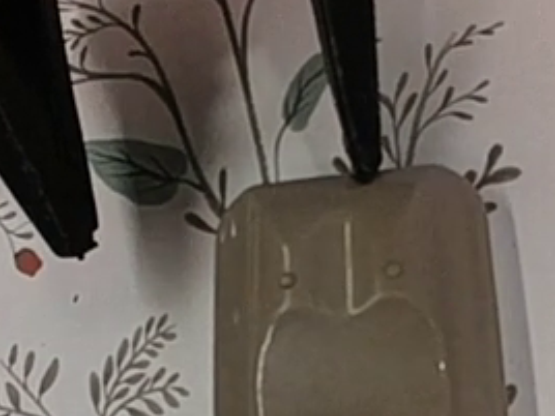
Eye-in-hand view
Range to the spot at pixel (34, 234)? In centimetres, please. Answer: Close to 15.9cm.
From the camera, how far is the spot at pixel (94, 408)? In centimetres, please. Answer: Approximately 13.7cm.
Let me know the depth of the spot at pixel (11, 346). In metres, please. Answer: 0.149m from the camera.
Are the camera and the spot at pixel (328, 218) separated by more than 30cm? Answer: Nope.
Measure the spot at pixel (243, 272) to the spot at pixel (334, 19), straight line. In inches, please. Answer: Close to 1.7in.
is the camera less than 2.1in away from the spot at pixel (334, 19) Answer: Nope.
